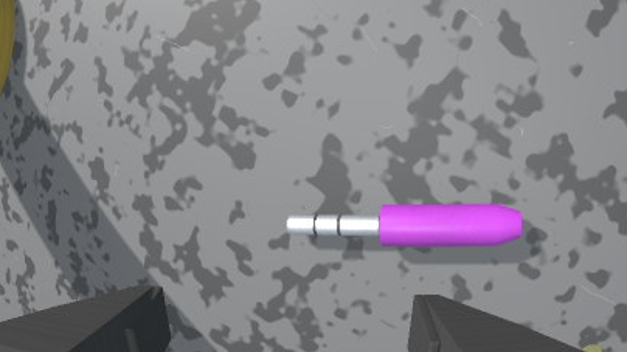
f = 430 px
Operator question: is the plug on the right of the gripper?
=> yes
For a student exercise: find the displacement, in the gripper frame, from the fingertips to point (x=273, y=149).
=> 0.7 centimetres left / 3.5 centimetres up / 4.5 centimetres forward
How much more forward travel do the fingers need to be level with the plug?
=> approx. 1.9 centimetres
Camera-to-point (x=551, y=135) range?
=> approx. 11.8 centimetres
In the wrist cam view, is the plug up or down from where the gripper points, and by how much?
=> 1.9 centimetres up
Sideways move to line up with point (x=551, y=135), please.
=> 7.8 centimetres right
